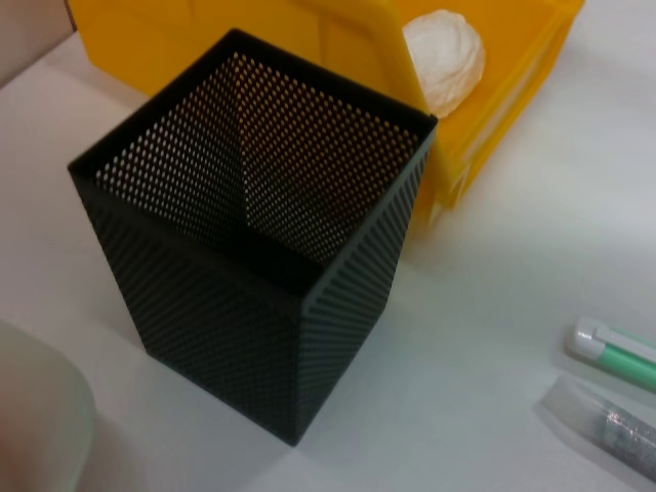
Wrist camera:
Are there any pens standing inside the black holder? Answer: No, it looks empty.
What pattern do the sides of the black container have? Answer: Its sides are a mesh with many small holes.
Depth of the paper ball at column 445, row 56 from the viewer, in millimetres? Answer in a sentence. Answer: It's about 292 mm away.
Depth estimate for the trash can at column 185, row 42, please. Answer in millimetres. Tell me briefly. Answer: Depth: 266 mm.
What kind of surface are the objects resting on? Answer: A plain white, smooth surface
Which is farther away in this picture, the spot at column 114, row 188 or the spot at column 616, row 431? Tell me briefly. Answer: the spot at column 616, row 431
